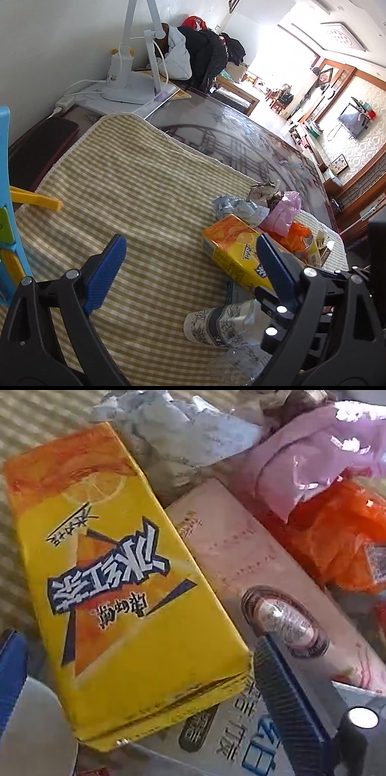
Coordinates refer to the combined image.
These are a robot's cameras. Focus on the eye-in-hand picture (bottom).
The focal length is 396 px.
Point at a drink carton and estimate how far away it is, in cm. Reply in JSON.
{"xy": [115, 569], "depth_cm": 13.1}
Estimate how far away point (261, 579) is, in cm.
16.8
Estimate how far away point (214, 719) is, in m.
0.130
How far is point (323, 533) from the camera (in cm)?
18.2
